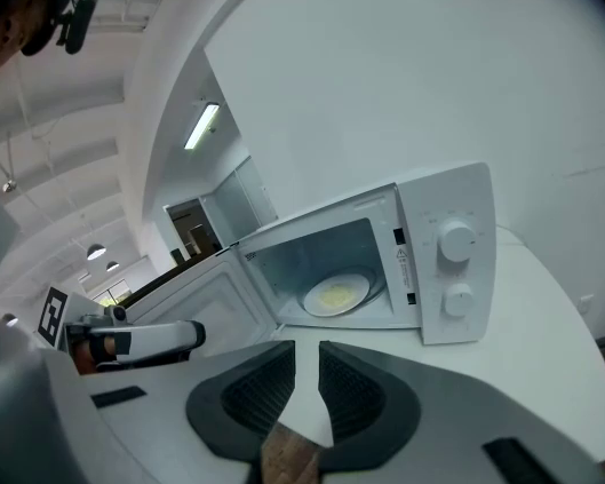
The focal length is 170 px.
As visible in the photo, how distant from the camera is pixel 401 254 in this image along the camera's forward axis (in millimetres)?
214

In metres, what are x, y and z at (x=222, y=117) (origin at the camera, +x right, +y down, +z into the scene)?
(-1.496, -2.381, 2.812)

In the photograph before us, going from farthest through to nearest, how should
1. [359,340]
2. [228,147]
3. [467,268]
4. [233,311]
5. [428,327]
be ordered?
[228,147], [233,311], [359,340], [428,327], [467,268]

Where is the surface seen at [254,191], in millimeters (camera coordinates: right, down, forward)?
(-1058, -1124, 3768)

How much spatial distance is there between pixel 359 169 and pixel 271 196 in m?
0.423

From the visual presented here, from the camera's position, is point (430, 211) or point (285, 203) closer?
point (430, 211)

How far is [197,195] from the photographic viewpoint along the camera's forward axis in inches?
159.41

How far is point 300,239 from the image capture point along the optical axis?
58.8 centimetres

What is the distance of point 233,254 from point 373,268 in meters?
0.347

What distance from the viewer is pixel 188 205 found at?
4.051 m

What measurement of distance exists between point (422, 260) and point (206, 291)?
1.210ft

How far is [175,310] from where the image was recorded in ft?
0.861

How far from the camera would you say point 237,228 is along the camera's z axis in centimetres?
459.6

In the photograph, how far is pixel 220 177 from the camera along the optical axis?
407.5cm

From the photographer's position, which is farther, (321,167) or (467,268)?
(321,167)

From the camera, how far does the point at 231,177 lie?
3.976 meters

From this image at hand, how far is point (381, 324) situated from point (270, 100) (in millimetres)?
860

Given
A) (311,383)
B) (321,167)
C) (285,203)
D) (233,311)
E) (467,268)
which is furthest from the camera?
(285,203)

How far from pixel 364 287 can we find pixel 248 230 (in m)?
4.322

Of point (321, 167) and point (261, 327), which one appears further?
point (321, 167)

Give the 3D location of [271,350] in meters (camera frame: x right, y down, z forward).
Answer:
(-0.018, 0.062, 0.088)

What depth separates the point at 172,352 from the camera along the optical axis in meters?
0.104

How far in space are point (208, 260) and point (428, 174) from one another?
37.6cm
